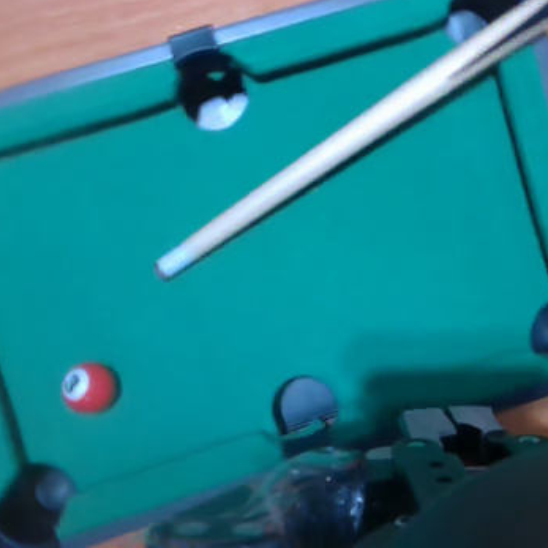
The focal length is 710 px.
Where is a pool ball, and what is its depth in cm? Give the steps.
Pixel: (89, 381)
Edges: (89, 364), (89, 412)
Span in the image = 412 − 364 = 48 px
True span ≈ 2.5 cm
Distance from the camera = focal length × true span ÷ span in the image = 710 × 2.5 ÷ 48 = 37.0 cm
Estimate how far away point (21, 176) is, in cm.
37.7
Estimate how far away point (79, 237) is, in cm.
37.8
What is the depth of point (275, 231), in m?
0.382
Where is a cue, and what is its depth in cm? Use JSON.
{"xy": [525, 24], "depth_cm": 35.2}
